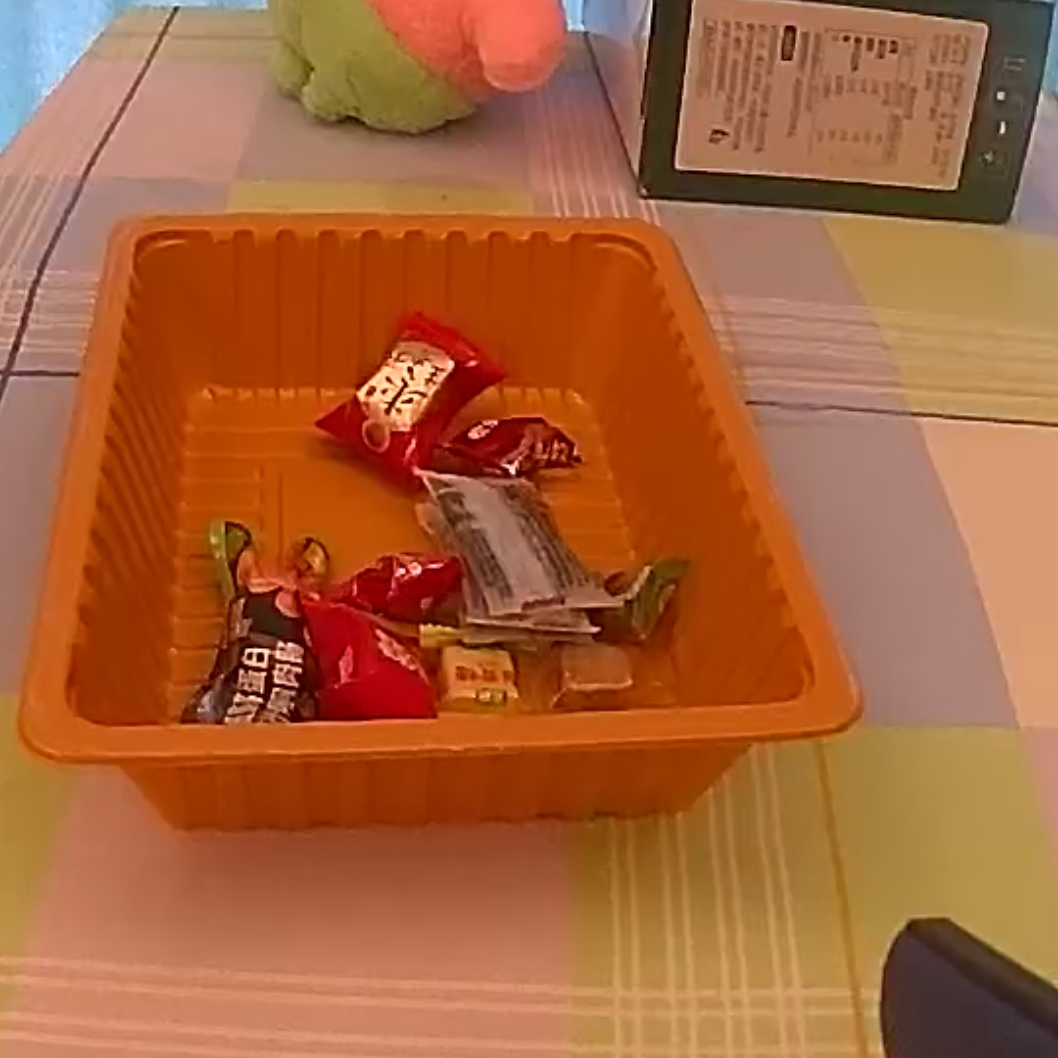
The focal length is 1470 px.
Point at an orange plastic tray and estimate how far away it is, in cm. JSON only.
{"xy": [234, 326], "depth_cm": 55.9}
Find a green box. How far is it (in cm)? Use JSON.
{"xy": [874, 69], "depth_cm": 66.8}
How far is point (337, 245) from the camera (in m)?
0.548
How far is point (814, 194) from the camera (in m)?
0.712
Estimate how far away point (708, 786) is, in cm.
40.9
